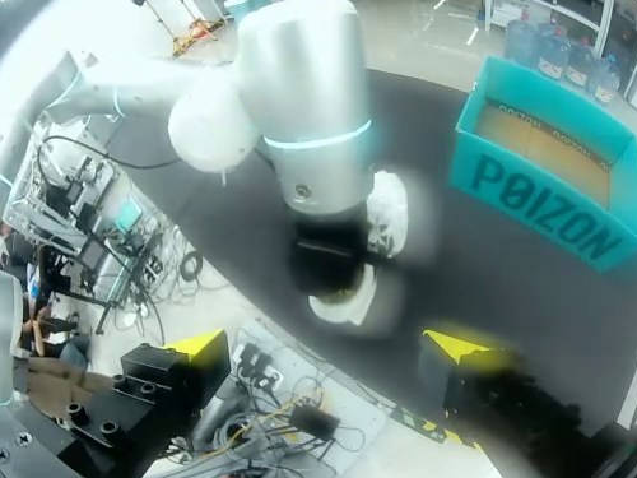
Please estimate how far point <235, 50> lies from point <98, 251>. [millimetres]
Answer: Around 2873 millimetres
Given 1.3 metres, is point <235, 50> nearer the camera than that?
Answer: No
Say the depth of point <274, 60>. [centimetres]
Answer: Around 15.4 centimetres
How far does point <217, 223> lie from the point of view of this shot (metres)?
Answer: Around 0.633 metres
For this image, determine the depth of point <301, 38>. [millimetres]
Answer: Around 142 millimetres
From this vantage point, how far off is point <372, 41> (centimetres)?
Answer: Around 198.5 centimetres
